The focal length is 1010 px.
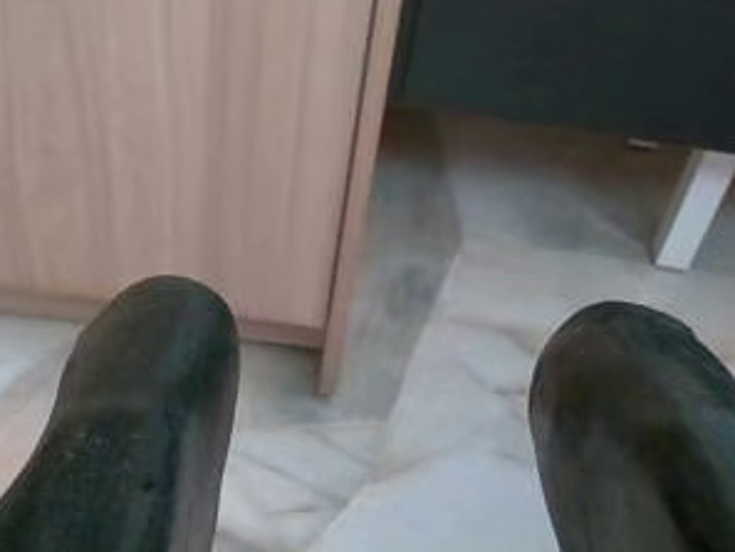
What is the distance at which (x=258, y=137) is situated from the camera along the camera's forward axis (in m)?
0.741

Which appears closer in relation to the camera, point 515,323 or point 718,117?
point 718,117

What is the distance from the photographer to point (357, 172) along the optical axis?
2.488 ft

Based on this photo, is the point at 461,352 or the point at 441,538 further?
the point at 461,352

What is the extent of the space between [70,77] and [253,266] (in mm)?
212

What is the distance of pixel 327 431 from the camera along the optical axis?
90.2 cm

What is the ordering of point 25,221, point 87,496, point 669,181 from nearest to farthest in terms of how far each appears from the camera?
1. point 87,496
2. point 25,221
3. point 669,181

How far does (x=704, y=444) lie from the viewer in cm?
7.5

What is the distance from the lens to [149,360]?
0.086 meters

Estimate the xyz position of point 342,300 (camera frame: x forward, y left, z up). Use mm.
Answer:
(847, 21, -21)

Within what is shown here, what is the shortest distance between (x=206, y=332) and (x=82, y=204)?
2.392 ft

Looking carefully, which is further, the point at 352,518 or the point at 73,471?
the point at 352,518

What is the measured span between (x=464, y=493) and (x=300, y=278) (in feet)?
0.773

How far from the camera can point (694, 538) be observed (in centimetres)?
6.9

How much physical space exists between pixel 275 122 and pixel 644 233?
0.592 metres

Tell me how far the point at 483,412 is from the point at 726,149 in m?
0.321

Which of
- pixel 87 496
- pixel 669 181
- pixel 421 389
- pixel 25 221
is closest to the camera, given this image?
pixel 87 496

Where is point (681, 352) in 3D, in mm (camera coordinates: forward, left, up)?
(91, -28, -7)

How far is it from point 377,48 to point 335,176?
4.45 inches

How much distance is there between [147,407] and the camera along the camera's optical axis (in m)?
0.076

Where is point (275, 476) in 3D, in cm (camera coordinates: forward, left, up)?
(85.8, 7.8, -17.2)

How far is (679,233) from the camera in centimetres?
110.2

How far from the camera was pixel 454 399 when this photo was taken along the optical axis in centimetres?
95.0
